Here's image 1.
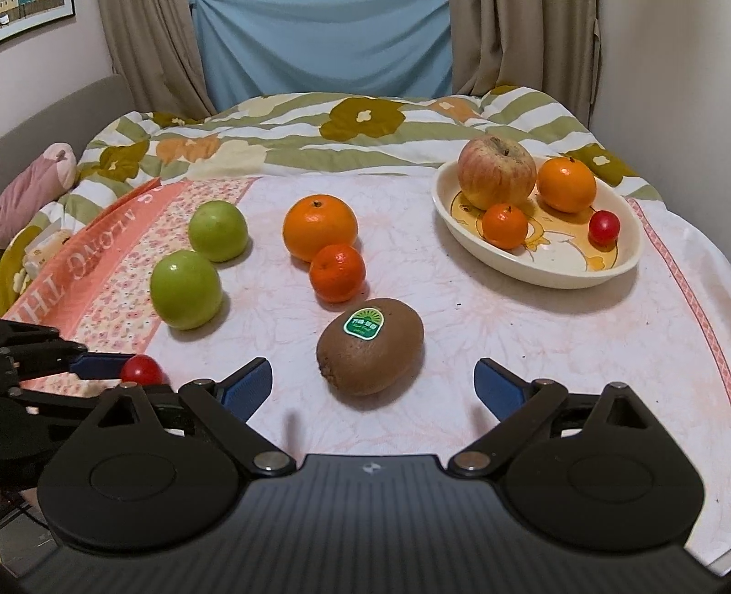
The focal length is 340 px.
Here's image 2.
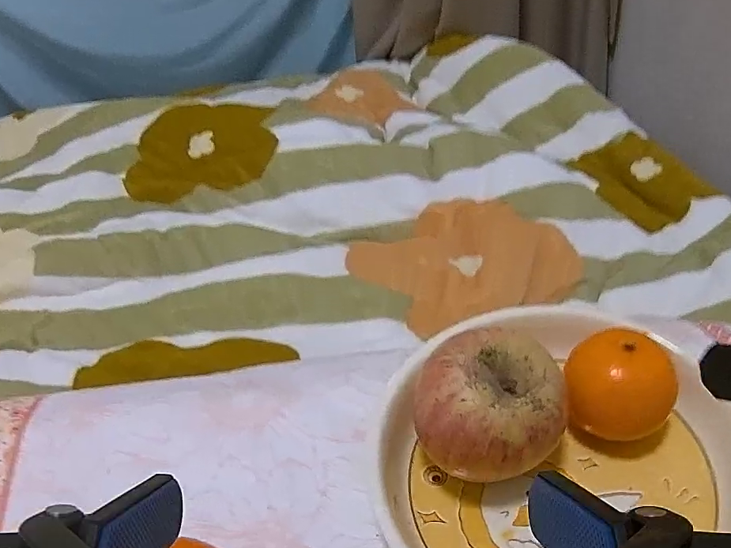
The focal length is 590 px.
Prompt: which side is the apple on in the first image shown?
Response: Right

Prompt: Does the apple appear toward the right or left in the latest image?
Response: Right

